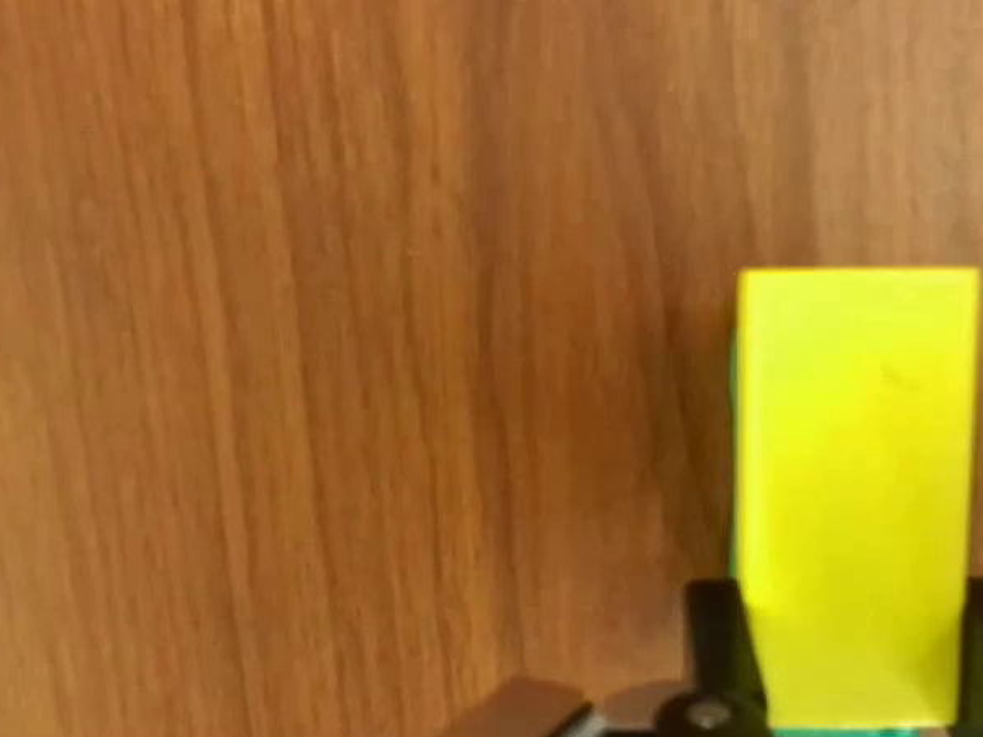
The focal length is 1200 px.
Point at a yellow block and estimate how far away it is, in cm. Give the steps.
Position in the image: (857, 457)
Opposite edges: (733, 498), (971, 505)
Apparent span = √((971 − 733)² + (505 − 498)²) = 238 px
Physical span ≈ 3.0 cm
Distance from the camera = focal length × physical span ÷ apparent span = 1200 × 3.0 ÷ 238 = 15.1 cm
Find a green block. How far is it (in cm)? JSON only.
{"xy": [847, 723], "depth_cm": 15.9}
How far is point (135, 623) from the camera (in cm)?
20.6
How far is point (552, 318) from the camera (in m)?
0.196
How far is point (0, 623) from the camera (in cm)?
20.5
